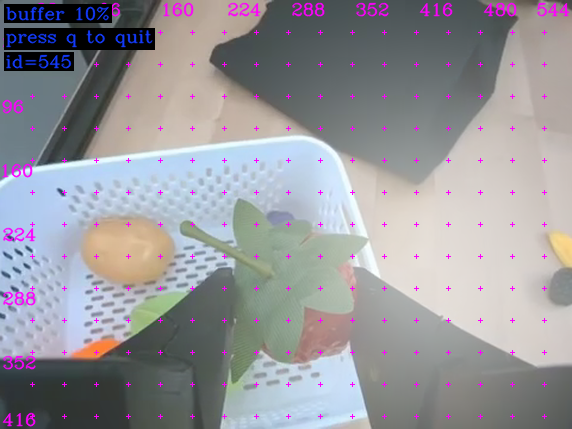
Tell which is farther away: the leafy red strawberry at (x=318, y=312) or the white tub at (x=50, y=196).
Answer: the white tub
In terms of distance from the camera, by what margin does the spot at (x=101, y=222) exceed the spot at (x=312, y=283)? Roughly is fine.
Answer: 154 mm
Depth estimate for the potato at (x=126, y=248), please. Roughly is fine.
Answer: 231 mm
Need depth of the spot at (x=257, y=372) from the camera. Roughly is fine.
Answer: 237 mm
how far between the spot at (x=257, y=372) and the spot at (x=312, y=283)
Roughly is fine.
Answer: 175 mm
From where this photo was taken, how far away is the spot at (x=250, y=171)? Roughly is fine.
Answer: 239 mm
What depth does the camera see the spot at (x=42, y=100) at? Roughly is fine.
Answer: 1336 mm
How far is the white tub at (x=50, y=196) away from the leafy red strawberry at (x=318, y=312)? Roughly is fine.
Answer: 196 mm
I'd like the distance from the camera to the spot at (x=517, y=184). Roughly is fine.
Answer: 332 mm
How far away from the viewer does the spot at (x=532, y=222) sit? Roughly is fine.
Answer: 316 mm
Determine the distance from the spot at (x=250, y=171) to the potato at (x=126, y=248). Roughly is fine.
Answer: 90 mm
